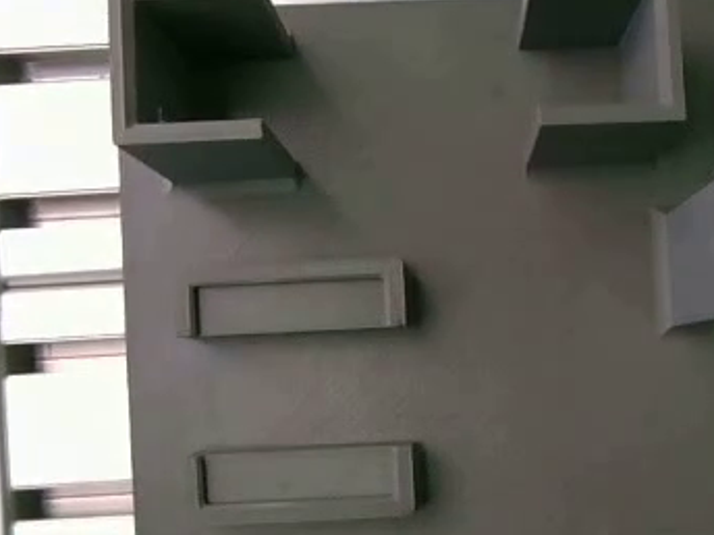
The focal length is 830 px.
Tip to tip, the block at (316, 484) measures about two inches.
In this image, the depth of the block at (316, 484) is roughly eight inches.
